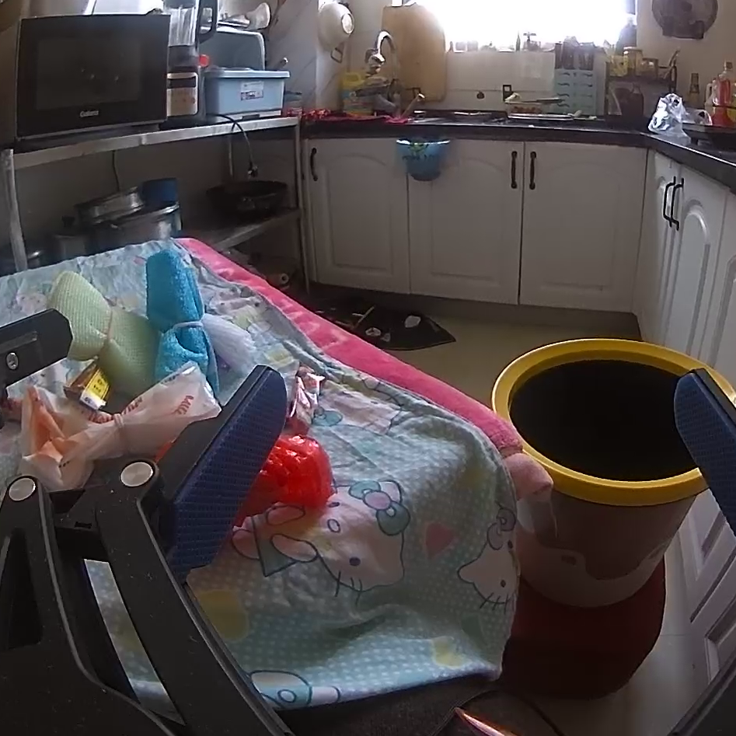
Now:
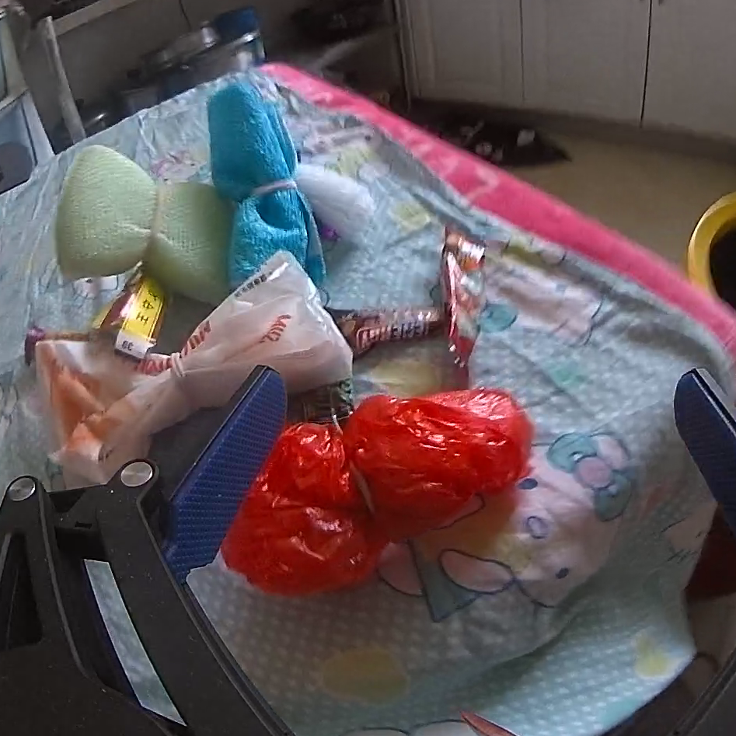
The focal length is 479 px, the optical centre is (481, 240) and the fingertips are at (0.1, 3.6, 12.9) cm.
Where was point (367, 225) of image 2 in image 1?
[249, 360]
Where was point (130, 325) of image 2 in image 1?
[89, 389]
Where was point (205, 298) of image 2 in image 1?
[133, 391]
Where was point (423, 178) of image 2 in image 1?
[292, 334]
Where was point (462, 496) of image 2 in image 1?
[278, 483]
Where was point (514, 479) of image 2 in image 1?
[321, 496]
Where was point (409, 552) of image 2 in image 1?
[253, 535]
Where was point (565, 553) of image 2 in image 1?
[356, 547]
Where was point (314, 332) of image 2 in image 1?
[208, 407]
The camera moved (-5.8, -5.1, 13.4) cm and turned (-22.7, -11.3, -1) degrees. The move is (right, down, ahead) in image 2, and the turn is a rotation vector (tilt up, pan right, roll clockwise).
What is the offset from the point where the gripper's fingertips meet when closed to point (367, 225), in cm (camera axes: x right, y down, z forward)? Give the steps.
Same point in image 1: (249, 360)
Lens distortion: too large to triangulate
Depth ≈ 31.8 cm
Right of the camera = (x - centre x) * depth / focal length = (367 - 481) * 31.8 / 479 = -7.6 cm
Down from the camera = (y - centre y) * depth / focal length = (225 - 240) * 31.8 / 479 = -1.0 cm
Offset = (right, down, depth) - fingertips = (-7.6, -1.0, 31.8) - (0.1, 3.6, 12.9) = (-7.7, -4.6, 18.9) cm
Between the fingers? no
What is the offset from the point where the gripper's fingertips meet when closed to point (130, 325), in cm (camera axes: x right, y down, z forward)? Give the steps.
Same point in image 1: (89, 389)
Lens distortion: too large to triangulate
Depth ≈ 18.5 cm
Right of the camera ≈ -17.2 cm
Down from the camera ≈ 4.2 cm
Offset = (right, down, depth) - fingertips = (-17.2, 4.2, 18.5) - (0.1, 3.6, 12.9) = (-17.3, 0.6, 5.6) cm
Between the fingers? no
